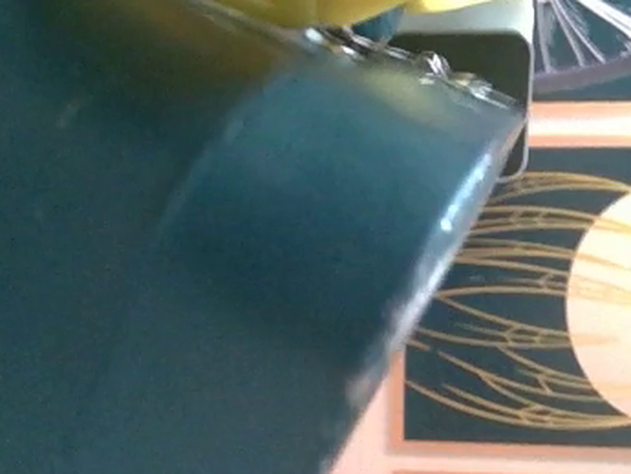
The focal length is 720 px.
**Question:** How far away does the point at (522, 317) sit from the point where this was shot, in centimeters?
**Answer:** 72.3

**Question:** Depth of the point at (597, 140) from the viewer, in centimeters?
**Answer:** 68.9

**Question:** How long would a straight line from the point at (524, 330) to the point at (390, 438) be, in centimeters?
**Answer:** 18.0

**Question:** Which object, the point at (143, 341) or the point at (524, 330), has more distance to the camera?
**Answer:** point at (524, 330)

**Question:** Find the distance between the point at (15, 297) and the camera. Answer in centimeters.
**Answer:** 5.4

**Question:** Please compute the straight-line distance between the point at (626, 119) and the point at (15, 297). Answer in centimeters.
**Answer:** 71.5

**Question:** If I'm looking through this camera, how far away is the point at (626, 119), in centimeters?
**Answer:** 68.3

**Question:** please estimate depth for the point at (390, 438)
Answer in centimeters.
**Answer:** 75.6

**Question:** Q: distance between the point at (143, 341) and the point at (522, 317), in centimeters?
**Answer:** 70.9

